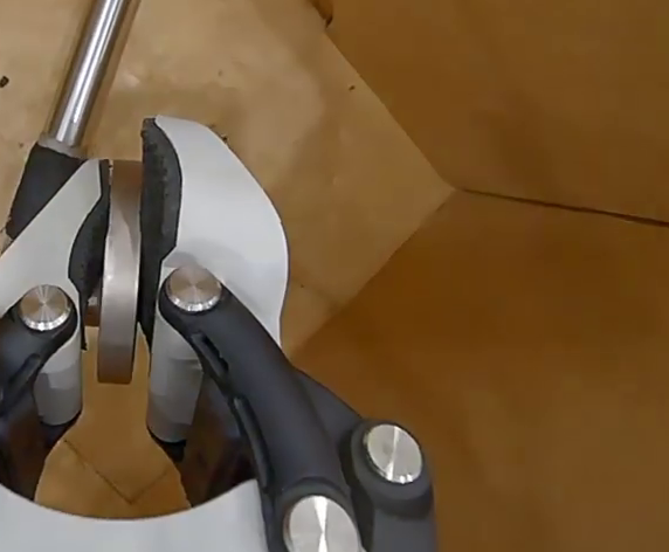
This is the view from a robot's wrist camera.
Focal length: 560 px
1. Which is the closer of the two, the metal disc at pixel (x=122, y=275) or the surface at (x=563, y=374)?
metal disc at pixel (x=122, y=275)
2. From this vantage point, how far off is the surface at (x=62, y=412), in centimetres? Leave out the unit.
8.4
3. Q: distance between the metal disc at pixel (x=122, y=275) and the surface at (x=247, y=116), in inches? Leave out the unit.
4.6
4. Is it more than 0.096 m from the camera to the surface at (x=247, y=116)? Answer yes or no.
Yes.
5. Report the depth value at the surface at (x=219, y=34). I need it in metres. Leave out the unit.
0.190
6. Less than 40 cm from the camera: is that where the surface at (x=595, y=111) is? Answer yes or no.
Yes.
